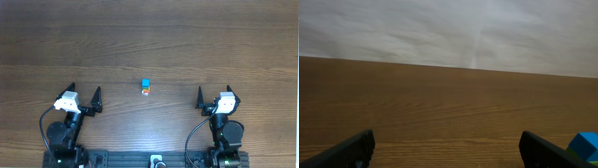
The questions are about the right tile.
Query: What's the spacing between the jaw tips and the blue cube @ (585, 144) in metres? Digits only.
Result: 0.233
